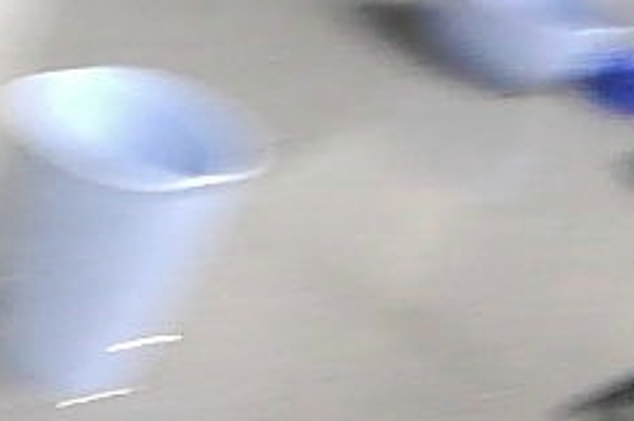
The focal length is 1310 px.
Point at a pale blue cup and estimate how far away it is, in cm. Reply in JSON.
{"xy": [102, 211], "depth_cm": 46.4}
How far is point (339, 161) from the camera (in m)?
0.80
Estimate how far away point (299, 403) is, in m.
0.57
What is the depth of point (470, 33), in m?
1.01
